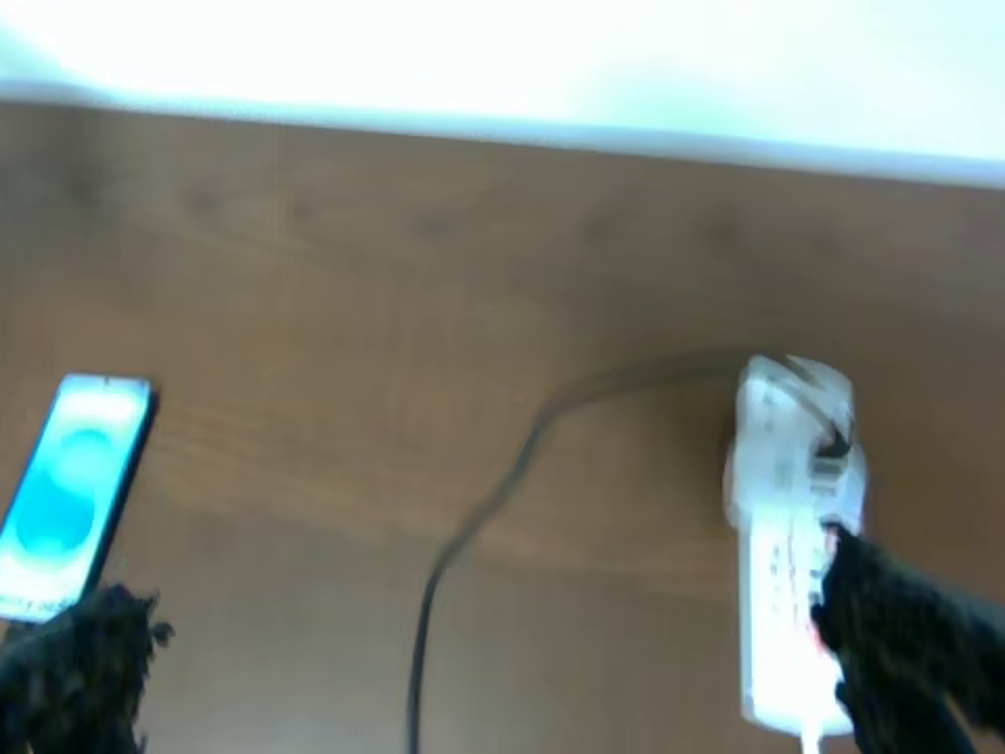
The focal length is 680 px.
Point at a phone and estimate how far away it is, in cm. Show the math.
Location: (51, 545)
Edges: (21, 620), (121, 377)
Size in pixels = √((121 - 21)² + (620 - 377)²) = 263 px
Real size ≈ 17.0 cm
Depth = focal length × real size / size in pixels = 680 × 17.0 / 263 = 44.0 cm
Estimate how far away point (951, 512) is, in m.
0.42
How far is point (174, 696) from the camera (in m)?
0.40
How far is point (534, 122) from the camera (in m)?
0.56
